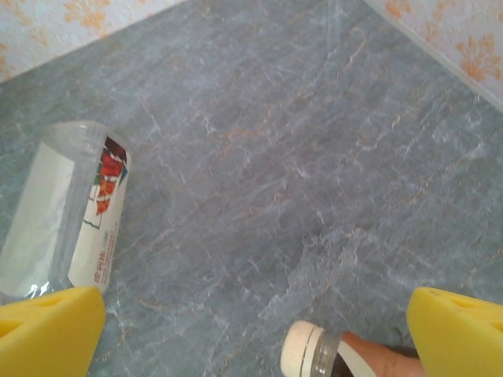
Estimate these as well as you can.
Operator: What's the lateral misalignment of the white-capped bottle located at <313, 355> relative to the jaws?
Robot: Best guess: 3.1 cm to the right.
Operator: Could you work out how far sideways the hand needs to shift to line up with the white-labelled bottle located at <63, 211>?
Robot: Roughly 13.2 cm to the left for the white-labelled bottle located at <63, 211>.
Operator: After a 1.7 cm push forward along its pointing axis, is the end effector still shy of the white-capped bottle located at <313, 355>?
Robot: Yes.
Operator: My hand camera: how far up or down to the white-capped bottle located at <313, 355> from my aim?
Robot: Roughly 8.2 cm down.
Operator: How far does the hand have to reach forward to get level with the white-labelled bottle located at <63, 211>?
Robot: 11.2 cm ahead.
